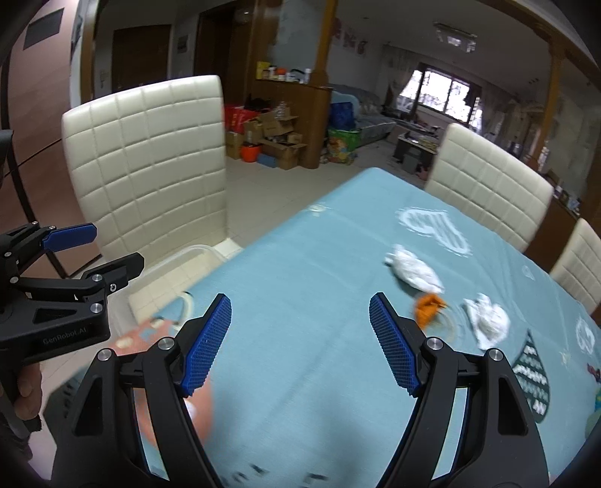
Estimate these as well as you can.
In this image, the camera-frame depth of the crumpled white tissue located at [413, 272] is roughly 260 mm.
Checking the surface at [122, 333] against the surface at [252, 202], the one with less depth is the surface at [122, 333].
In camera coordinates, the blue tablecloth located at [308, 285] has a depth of 258 mm.
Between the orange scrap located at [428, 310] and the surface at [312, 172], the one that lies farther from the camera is the surface at [312, 172].
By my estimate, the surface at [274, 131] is 2046 mm from the camera.
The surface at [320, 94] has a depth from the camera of 1827 mm.
